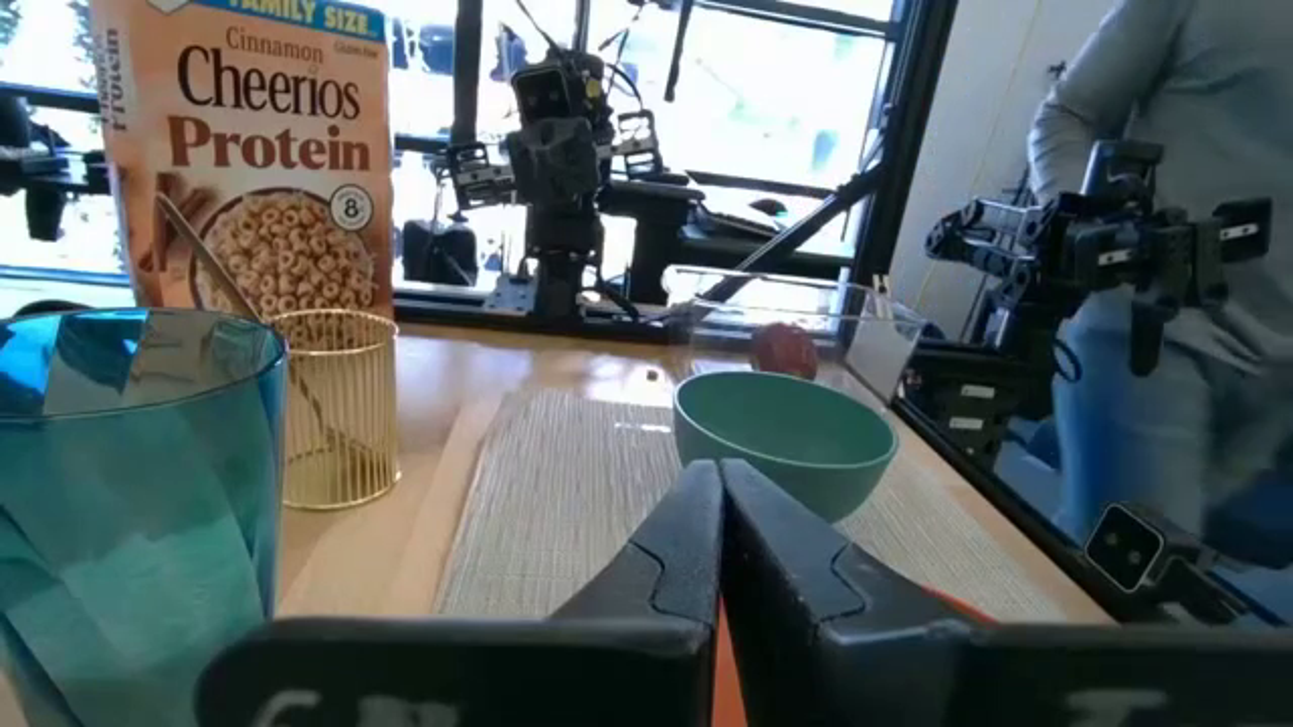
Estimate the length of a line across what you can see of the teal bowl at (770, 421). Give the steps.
True size ≈ 15.0 cm
Edge pixels: (675, 393), (881, 475)
Size in pixels = √((881 − 675)² + (475 − 393)²) = 222 px
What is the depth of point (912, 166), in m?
0.762
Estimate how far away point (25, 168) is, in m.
1.800
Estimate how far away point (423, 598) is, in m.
0.337
